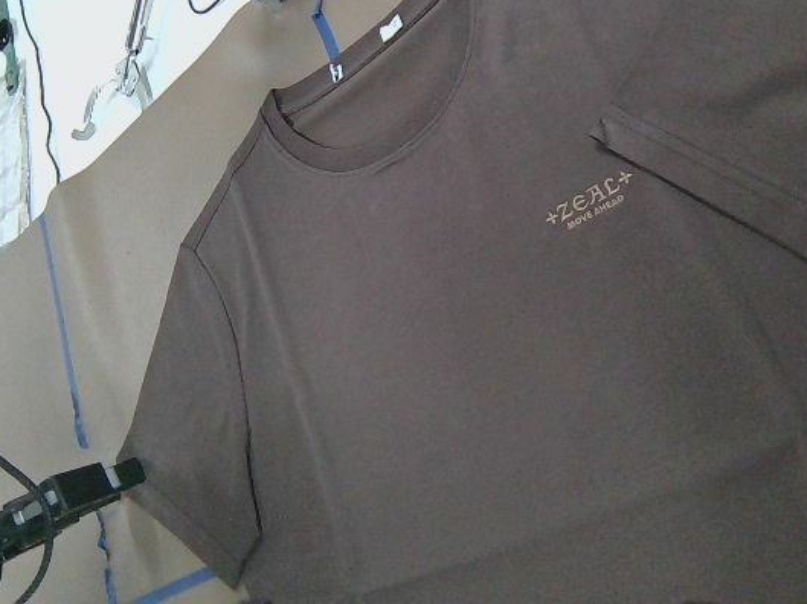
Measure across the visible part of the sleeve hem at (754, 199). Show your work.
Real span ≈ 2.3 cm
Endpoints: (741, 222), (765, 181)
Apparent span = √((765 - 741)² + (222 - 181)²) = 48 px
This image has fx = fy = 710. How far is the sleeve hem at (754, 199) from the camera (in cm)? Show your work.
Distance = focal length × real span / apparent span = 710 × 2.3 / 48 = 34.0 cm
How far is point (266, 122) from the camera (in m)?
0.56
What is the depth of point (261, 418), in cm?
52.3
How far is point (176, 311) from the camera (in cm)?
59.7
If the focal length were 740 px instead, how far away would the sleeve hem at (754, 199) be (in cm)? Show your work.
Distance = focal length × real span / apparent span = 740 × 2.3 / 48 = 35.5 cm
